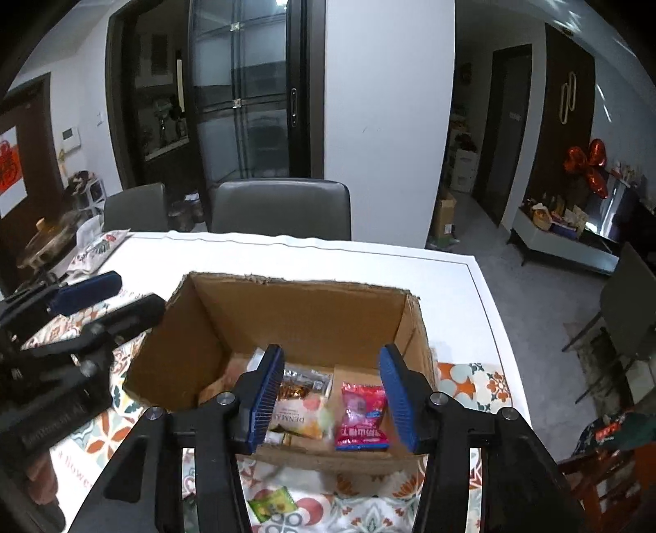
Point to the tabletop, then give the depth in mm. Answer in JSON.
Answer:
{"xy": [369, 254], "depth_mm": 537}

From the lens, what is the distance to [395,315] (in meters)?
0.24

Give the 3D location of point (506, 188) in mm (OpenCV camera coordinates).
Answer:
(1842, -988, 2067)

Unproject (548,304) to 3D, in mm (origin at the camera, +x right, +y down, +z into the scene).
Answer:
(1665, 166, 1414)

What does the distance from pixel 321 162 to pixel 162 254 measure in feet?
3.01

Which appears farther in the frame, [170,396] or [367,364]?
[367,364]

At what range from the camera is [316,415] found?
0.27m

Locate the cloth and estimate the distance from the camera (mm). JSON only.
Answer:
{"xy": [484, 381], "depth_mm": 303}

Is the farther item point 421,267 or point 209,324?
point 421,267

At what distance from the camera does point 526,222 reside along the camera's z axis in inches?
65.59

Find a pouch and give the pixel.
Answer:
(96,248)

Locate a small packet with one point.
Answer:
[273,504]

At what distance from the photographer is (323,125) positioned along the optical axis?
1.05 m

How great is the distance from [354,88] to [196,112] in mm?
945

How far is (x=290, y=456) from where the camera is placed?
131 millimetres

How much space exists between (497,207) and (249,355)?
9.610 feet

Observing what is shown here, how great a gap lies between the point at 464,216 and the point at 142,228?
2.77 metres

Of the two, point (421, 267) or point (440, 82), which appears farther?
point (440, 82)

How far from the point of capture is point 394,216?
132.8cm

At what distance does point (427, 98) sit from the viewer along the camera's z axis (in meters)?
0.88

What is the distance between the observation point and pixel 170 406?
19.3 cm

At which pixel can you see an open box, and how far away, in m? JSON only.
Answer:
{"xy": [304, 312], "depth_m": 0.254}
